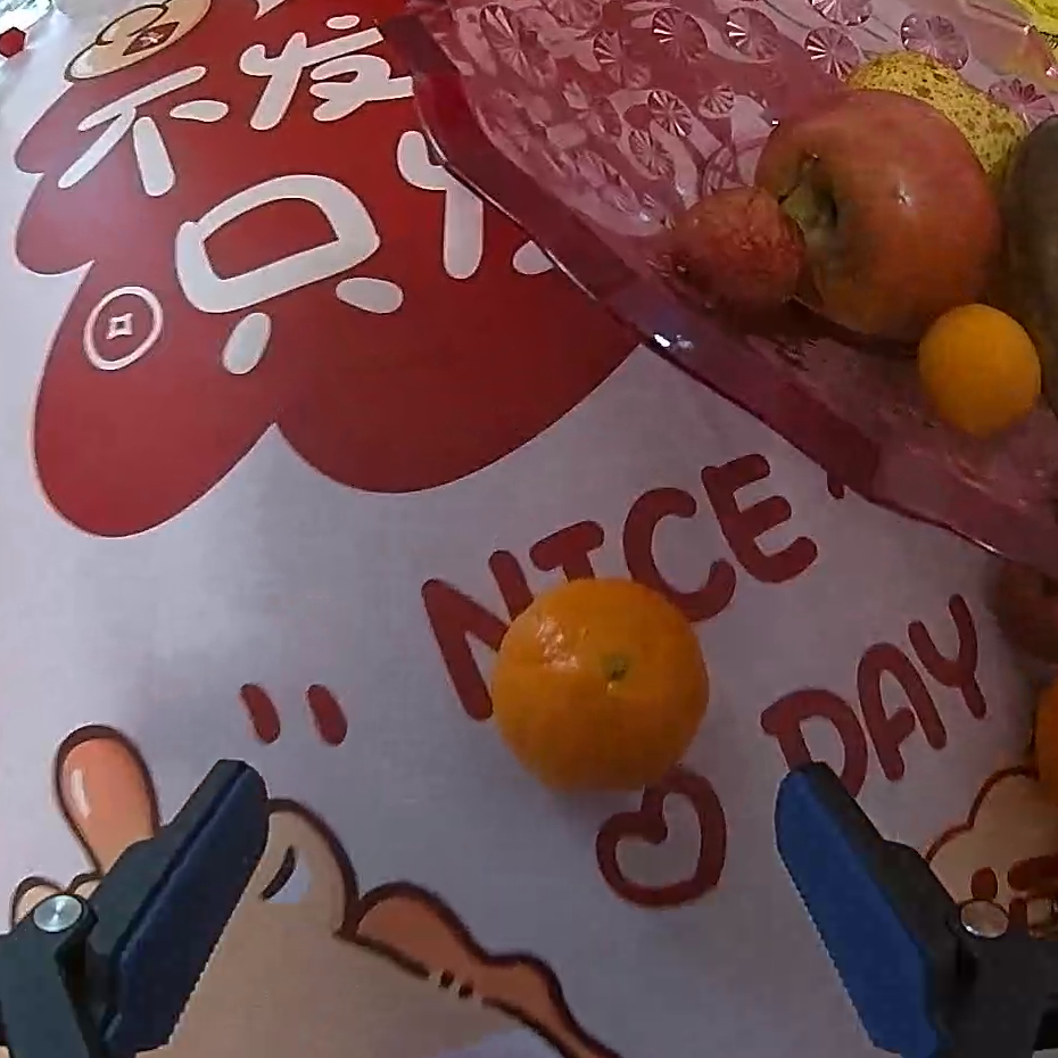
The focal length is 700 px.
(1) A hand sweeping in sideways from the right side of the frame would come level with which one first, the apple or the lone orange @ (601, 682)?
Solution: the apple
(2) In a swap of the lone orange @ (601, 682) and the apple, is the lone orange @ (601, 682)'s trip across the image toward the left or right?
Solution: right
